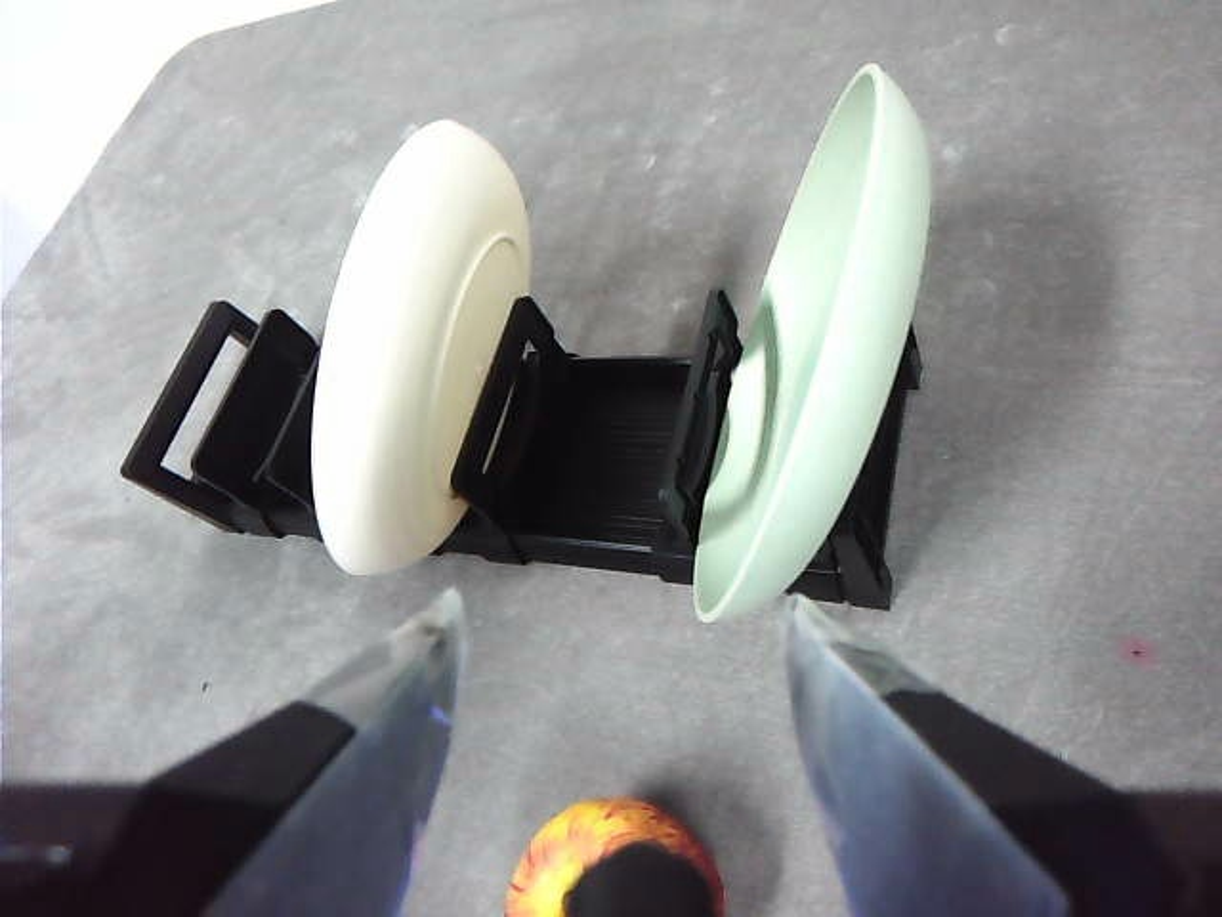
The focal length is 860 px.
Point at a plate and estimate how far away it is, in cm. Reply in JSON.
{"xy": [812, 381], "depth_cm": 22.2}
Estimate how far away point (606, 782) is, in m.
0.363
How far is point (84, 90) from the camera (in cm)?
91.4
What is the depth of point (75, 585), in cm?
56.5
